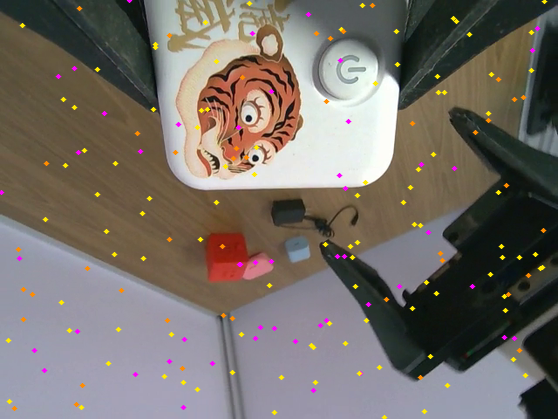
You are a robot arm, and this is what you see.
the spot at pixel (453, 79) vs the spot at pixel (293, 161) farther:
The spot at pixel (453, 79).
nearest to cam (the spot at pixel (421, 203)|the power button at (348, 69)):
The power button at (348, 69).
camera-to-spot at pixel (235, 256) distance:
56.0 cm.
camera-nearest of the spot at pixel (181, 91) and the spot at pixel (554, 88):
The spot at pixel (181, 91).
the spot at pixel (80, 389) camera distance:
45.7 cm.
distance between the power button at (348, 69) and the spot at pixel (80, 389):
55.1 cm.
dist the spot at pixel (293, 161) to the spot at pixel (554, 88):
57.5 cm.
